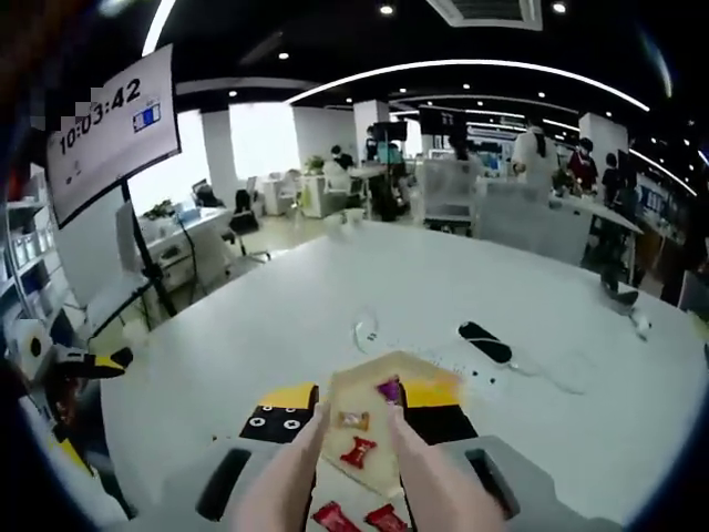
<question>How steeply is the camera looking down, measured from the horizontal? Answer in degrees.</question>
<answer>27</answer>
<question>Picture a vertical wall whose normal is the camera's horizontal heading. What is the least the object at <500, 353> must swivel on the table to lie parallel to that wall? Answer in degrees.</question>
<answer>65</answer>
